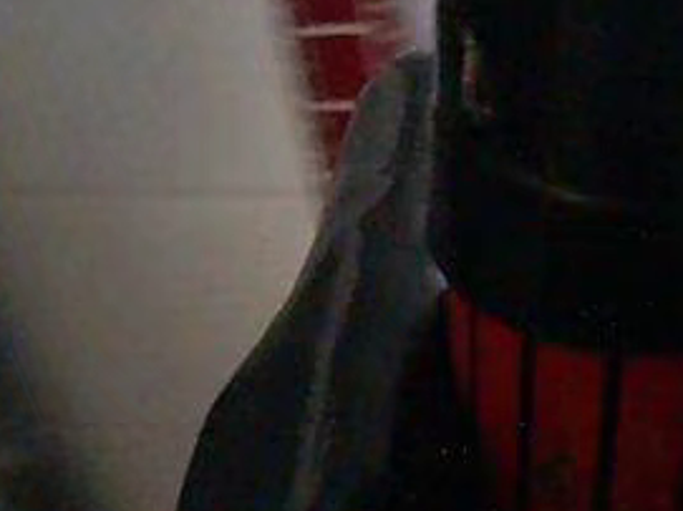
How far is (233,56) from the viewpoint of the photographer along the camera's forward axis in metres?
0.568

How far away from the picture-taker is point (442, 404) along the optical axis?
0.063m

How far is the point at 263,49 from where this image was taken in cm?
55.6

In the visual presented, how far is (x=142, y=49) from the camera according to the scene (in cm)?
59.1

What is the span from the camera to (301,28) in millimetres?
537

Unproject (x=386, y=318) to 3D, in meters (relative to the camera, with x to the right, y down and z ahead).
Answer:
(0.003, 0.004, 0.064)

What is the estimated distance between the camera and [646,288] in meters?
0.055

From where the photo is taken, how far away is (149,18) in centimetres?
57.4

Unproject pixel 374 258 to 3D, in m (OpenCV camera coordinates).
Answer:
(0.002, 0.000, 0.068)

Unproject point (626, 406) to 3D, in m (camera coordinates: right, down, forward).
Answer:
(0.016, 0.009, 0.059)

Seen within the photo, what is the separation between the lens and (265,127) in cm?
59.0

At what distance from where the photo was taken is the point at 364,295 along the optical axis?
0.065 m
